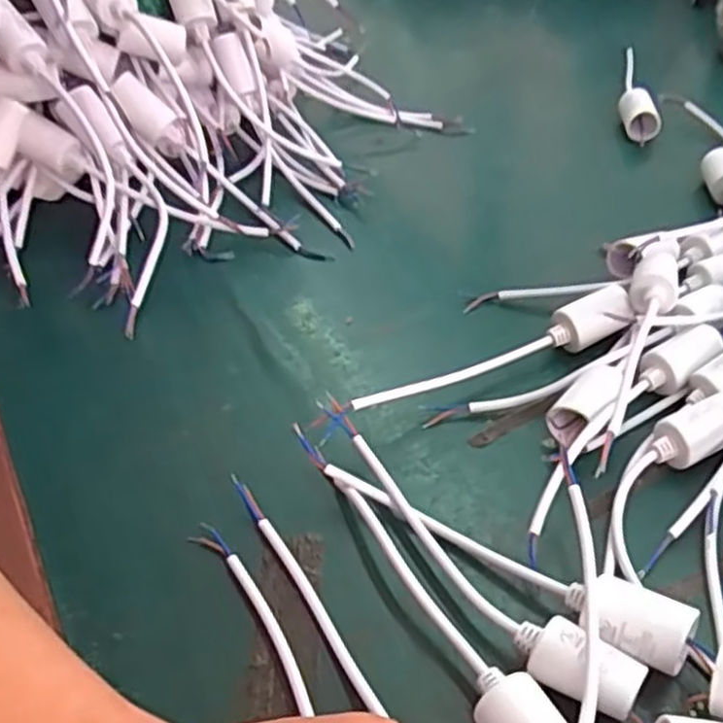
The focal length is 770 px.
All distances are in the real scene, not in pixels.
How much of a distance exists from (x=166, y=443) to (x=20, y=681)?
0.173 metres

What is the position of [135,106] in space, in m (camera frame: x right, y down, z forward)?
(-0.158, -0.180, 0.602)

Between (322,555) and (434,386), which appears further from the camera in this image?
(434,386)

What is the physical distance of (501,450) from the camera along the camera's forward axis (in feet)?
1.340

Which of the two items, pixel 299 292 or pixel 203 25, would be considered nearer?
pixel 299 292

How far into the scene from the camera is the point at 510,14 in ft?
3.390

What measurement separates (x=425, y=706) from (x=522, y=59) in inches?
38.21

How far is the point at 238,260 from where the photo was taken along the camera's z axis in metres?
0.564

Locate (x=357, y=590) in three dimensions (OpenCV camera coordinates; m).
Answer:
(-0.002, 0.108, 0.357)

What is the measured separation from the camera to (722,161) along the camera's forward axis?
0.585 m

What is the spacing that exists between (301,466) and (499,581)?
123 mm

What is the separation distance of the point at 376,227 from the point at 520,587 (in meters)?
0.328

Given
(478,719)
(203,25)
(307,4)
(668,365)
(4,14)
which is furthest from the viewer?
(307,4)

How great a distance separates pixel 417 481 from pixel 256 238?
25.1cm

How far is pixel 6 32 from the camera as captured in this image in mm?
526

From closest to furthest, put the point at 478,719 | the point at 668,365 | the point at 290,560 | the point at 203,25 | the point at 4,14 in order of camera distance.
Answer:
the point at 478,719 → the point at 290,560 → the point at 668,365 → the point at 4,14 → the point at 203,25

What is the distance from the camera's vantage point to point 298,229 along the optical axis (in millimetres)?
573

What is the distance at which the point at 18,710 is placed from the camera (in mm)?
266

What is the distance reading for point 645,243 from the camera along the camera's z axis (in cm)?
47.9

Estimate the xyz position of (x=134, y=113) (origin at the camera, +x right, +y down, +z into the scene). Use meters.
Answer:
(-0.160, -0.176, 0.606)

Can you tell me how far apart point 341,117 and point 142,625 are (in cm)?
53.0

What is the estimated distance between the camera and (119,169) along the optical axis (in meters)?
0.601

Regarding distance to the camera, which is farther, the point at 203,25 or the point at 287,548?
the point at 203,25
